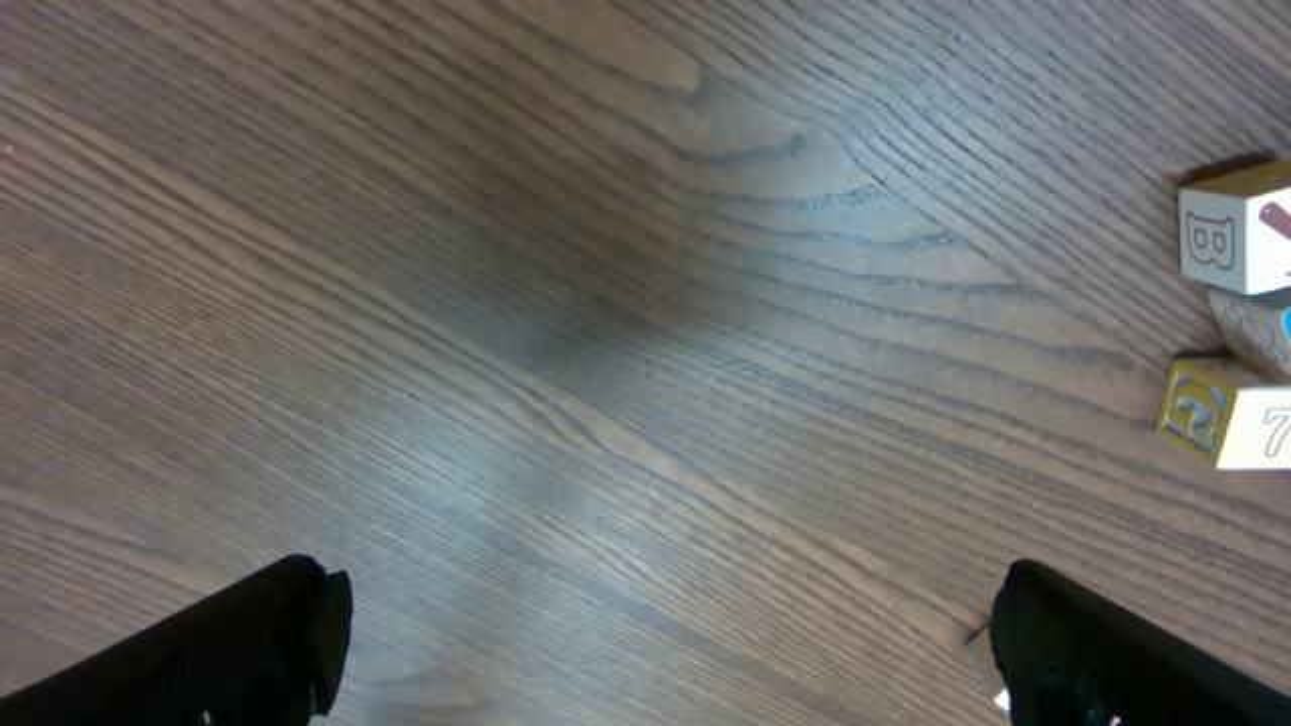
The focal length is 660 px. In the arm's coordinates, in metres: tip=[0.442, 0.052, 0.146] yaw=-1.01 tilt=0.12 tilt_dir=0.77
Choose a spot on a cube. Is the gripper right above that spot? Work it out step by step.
Cube: at (1235, 208)
Going straight down, the gripper lands at: (656, 317)
Gap right in the picture ≈ 0.172 m
Gap up in the picture ≈ 0.044 m
Picture right, in the arm's axes = (cos(yaw), sin(yaw)) = (cos(-1.01), sin(-1.01)) = (0.532, -0.847)
Picture up, in the arm's axes = (-sin(yaw), cos(yaw)) = (0.847, 0.532)
Move = gap right × picture right + gap up × picture up = 0.172 × (0.532, -0.847) + 0.044 × (0.847, 0.532) = (0.129, -0.122) m
Goal = tip + move = (0.442, 0.052) + (0.129, -0.122) = (0.571, -0.070) m
Distance to move = √(0.129² + (-0.122)²) = 0.178 m
Lined up (within 0.02 m)? 0.178 ≥ 0.02, so no
